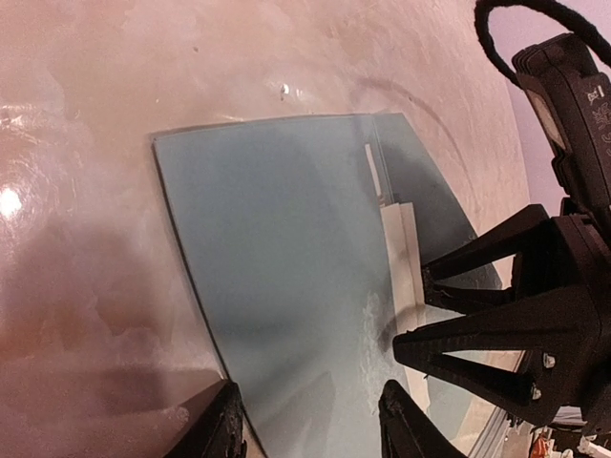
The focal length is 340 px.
- If the arm adds an item to the right end of the row formed by the letter located at (399, 239) and the envelope located at (277, 258), which one does it go next to, the letter located at (399, 239) or the envelope located at (277, 258)?
a. the envelope b. the letter
- b.
- With one ping from a sonar on the camera, would it pick up the echo off the envelope located at (277, 258) before the one off the letter located at (399, 239)?
a. yes b. no
- a.
- If depth keying removed only the more distant of the letter located at (399, 239) and the envelope located at (277, 258), would the envelope located at (277, 258) stay in the picture?
a. yes b. no
- a.
- Printed on a clear overhead transparency and flipped over, which side of the envelope located at (277, 258) would the letter located at (399, 239) show up on, left or right?
a. right b. left
- b.
